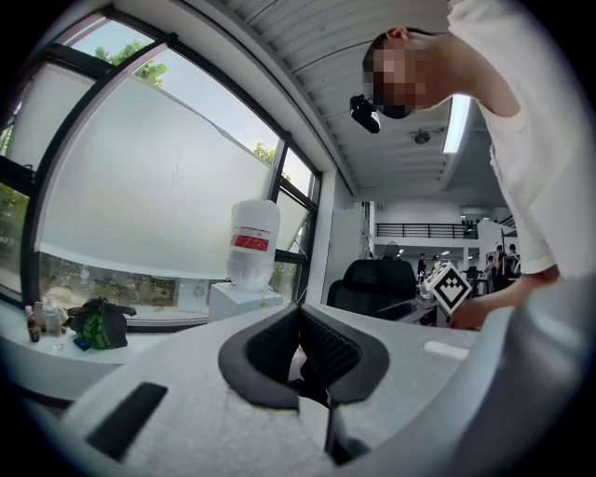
The depth of the point at (195,245) is 3 ft.
The point at (326,110) is at a depth of 5 ft.
In the depth comparison of the point at (183,204) and the point at (310,183), the closer one is the point at (183,204).
The distance from the camera to the point at (424,246) comes out to 16 ft.
How much farther the point at (417,236) is than the point at (201,163) from the camera: 14 ft.
A straight line from the point at (195,245) to the point at (183,204) would be 1 ft long.
distance from the point at (201,163) to the point at (310,183) is roughly 5 ft
